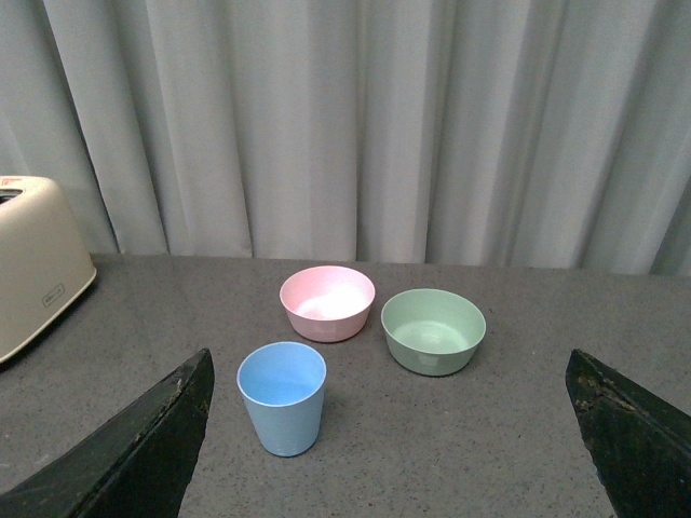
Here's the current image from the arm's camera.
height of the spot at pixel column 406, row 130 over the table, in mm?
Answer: 213 mm
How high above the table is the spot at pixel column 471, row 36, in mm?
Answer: 330 mm
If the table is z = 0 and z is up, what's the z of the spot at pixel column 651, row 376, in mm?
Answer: 0 mm
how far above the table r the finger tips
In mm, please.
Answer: 285 mm
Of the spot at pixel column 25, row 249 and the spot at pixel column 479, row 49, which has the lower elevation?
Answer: the spot at pixel column 25, row 249
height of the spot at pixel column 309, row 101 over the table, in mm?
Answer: 254 mm
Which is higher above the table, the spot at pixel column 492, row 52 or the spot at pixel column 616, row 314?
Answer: the spot at pixel column 492, row 52
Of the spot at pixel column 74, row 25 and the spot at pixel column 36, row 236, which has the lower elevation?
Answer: the spot at pixel column 36, row 236
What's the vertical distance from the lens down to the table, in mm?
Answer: 355 mm
